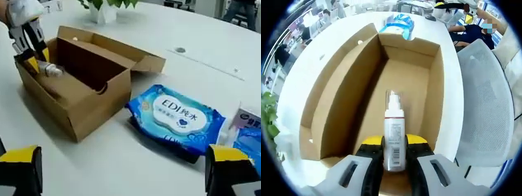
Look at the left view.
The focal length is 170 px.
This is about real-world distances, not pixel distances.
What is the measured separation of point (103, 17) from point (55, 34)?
0.843ft

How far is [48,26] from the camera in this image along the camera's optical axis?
0.842m

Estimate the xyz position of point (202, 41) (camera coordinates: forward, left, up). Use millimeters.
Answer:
(656, -302, 229)

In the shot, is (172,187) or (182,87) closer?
(172,187)

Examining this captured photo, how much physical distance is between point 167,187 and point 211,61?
17.15 inches

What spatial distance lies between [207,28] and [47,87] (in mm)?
782

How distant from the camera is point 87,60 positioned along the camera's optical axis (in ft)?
1.375

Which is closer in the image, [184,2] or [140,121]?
[140,121]

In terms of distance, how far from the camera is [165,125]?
29.7cm

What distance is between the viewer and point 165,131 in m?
0.290

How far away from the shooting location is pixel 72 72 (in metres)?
0.482

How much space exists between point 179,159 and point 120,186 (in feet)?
0.363

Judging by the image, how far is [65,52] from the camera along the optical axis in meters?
0.471

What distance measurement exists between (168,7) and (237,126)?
1.047 meters

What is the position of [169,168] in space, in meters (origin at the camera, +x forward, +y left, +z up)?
(0.276, -0.067, -0.121)

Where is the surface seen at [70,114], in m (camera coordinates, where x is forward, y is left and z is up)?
(0.263, 0.094, -0.028)

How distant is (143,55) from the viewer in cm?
49.1

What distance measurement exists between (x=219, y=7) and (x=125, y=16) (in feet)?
9.139

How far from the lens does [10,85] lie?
438mm

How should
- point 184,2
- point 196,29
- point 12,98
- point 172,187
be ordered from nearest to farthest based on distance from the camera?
point 172,187 < point 12,98 < point 196,29 < point 184,2

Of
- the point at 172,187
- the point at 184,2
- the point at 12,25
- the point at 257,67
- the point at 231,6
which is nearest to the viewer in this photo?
the point at 172,187

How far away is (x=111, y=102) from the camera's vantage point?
13.38 inches

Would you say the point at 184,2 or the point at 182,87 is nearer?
the point at 182,87
